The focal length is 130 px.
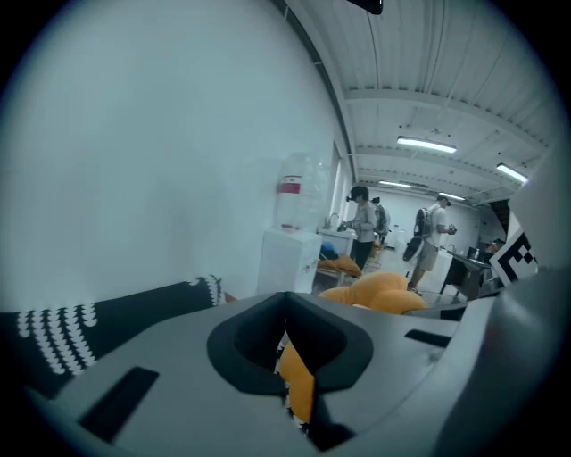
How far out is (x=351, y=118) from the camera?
203.0cm

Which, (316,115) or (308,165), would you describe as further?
(316,115)

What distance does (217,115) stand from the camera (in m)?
0.431

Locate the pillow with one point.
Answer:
[377, 288]

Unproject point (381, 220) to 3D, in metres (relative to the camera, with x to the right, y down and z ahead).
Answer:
(1.378, -0.082, 1.652)

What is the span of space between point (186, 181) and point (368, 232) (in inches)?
79.04

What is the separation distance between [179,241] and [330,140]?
6.957 ft

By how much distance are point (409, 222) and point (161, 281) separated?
6.684 meters

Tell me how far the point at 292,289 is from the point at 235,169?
0.706m

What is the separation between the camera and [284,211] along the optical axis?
81.1 cm

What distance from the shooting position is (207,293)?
1.591ft

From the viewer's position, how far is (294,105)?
2.792 feet

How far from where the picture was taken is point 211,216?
0.532 m

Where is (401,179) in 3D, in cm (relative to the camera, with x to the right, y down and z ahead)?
(430.2, -167.7, 387.5)

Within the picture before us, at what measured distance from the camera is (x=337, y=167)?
124.33 inches

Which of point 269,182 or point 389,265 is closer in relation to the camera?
point 269,182

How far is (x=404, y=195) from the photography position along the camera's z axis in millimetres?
4210

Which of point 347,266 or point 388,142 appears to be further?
point 388,142
